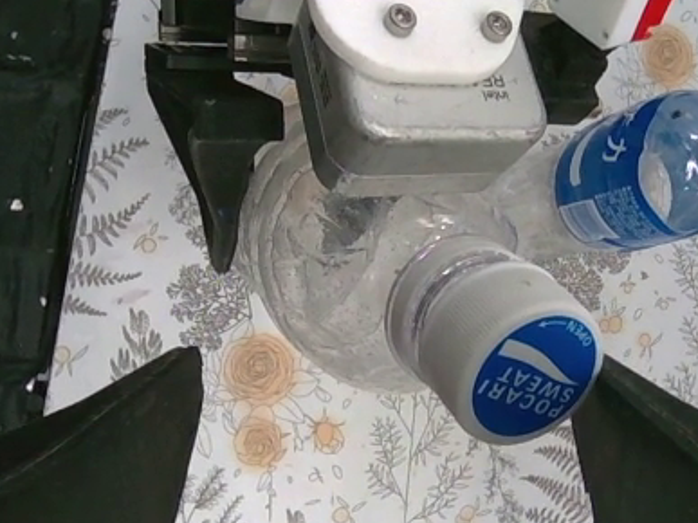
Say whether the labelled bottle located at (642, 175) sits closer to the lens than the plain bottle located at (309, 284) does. No.
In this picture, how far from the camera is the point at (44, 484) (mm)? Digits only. 84
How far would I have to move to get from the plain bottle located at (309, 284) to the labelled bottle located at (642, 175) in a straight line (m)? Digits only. 0.165
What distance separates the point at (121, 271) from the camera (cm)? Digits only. 38.9
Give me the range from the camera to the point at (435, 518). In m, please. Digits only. 0.417
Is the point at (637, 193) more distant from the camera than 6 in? Yes.
